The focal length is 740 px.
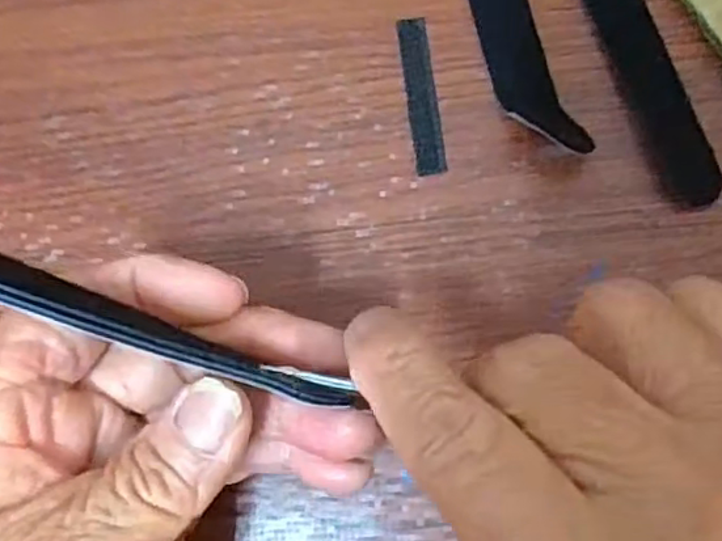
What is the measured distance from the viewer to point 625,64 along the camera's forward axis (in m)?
0.242

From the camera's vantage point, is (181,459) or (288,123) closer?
(181,459)

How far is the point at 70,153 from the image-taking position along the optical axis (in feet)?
0.840

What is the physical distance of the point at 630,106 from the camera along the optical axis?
0.785 ft

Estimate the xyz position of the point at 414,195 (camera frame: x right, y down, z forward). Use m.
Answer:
(0.018, -0.025, 0.242)

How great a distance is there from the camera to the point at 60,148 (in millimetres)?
256

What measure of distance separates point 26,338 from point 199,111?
0.112m

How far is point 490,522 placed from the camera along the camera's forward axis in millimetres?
122

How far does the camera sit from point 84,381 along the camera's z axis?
0.596 ft

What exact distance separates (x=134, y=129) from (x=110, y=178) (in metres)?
0.019

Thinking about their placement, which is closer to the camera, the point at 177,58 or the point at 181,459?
the point at 181,459

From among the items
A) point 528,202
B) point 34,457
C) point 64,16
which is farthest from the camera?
point 64,16

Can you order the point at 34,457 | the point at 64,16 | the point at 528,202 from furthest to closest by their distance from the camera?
the point at 64,16, the point at 528,202, the point at 34,457

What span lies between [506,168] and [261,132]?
0.274ft

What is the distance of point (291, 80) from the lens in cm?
25.4

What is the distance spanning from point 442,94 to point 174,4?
0.101 meters

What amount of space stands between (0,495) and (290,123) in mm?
144

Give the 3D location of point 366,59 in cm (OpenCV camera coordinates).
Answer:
(0.2, -7.2, 25.1)

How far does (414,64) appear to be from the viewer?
247 millimetres

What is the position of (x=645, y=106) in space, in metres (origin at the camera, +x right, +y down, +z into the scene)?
(0.093, -0.054, 0.238)

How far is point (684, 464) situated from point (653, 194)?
5.35 inches

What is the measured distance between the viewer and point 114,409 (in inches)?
7.22

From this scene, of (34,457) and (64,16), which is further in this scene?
(64,16)
